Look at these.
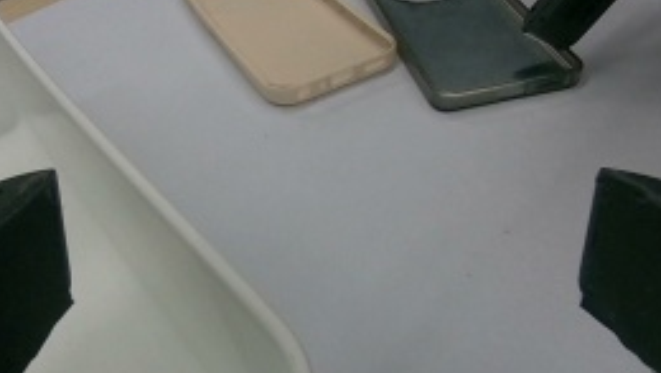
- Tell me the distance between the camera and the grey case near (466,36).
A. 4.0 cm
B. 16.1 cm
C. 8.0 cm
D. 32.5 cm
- D. 32.5 cm
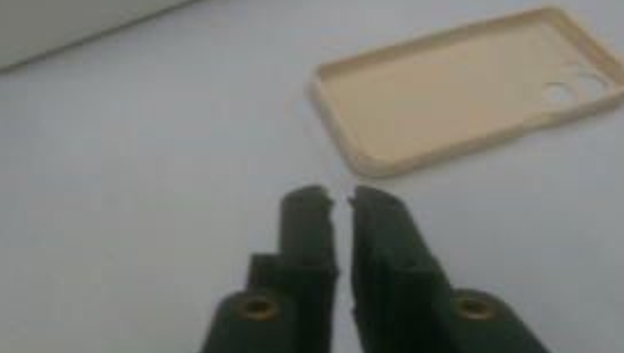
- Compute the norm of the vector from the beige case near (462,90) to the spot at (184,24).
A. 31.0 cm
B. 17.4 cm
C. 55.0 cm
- B. 17.4 cm
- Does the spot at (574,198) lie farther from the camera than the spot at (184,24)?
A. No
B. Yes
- A. No
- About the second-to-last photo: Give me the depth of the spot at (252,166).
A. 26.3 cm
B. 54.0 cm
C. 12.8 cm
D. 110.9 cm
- A. 26.3 cm
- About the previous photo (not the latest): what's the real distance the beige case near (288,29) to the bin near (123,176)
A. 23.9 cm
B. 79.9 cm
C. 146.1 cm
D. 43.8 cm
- A. 23.9 cm
